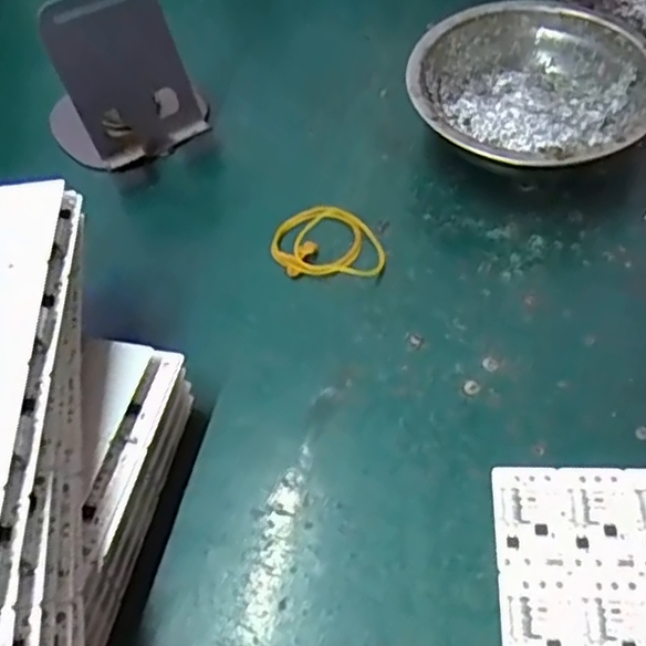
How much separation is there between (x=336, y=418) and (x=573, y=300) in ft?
0.404

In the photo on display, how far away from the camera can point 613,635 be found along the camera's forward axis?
236 mm

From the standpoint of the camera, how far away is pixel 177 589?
0.265m

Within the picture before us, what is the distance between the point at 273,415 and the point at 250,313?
0.055m

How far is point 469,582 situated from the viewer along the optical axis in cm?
25.3

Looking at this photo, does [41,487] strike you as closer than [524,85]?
Yes

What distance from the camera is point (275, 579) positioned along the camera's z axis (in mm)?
262

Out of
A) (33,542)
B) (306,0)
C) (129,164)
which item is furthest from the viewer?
(306,0)

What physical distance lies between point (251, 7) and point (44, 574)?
1.893ft

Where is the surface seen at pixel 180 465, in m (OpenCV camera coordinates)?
(-0.057, 0.057, 0.290)

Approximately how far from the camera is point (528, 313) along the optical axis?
12.45 inches

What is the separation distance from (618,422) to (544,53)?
0.712ft

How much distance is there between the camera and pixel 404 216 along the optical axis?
14.03 inches

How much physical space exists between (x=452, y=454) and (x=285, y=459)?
2.66 inches

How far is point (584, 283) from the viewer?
32.1 centimetres

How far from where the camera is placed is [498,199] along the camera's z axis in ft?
1.163

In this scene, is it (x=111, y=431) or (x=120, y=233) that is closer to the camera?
(x=111, y=431)

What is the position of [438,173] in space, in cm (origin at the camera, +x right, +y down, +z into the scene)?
(6.2, -8.0, 36.9)

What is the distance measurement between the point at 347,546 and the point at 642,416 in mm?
131

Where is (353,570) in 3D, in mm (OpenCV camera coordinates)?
(12, 91, 259)

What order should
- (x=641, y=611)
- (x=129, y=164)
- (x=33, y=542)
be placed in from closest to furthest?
(x=33, y=542)
(x=641, y=611)
(x=129, y=164)

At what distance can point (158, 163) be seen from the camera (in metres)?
0.393
